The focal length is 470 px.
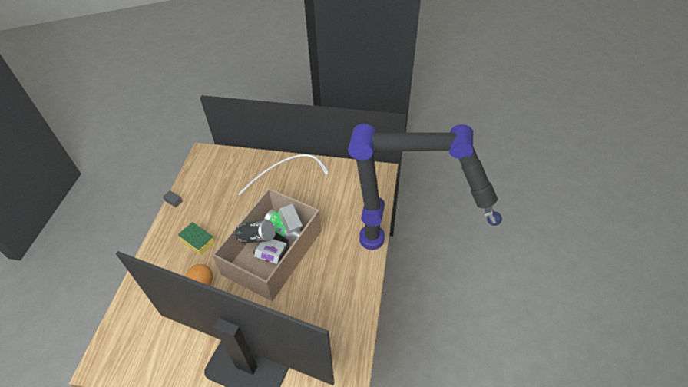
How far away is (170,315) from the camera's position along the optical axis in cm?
126.5

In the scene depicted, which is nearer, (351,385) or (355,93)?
(351,385)

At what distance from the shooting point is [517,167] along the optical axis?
2.751m

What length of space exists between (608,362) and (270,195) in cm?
162.1

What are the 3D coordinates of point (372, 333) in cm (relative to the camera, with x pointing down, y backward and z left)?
(41.2, -137.6, -8.2)

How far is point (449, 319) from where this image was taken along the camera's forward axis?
215.8 centimetres

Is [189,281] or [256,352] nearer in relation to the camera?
[189,281]

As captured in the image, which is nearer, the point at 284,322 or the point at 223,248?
the point at 284,322

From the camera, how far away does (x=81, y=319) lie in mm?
2194

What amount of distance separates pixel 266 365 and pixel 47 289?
1582 mm

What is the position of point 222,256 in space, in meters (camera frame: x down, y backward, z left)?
(0.196, -1.465, 0.381)

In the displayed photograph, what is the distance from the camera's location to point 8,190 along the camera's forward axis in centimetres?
228.2

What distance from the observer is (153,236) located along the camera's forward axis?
161.4 centimetres

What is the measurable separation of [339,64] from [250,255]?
1.401 m

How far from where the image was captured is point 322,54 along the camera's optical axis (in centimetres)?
254.2

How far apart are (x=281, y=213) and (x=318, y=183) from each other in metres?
0.294

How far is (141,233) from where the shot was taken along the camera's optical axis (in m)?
2.501
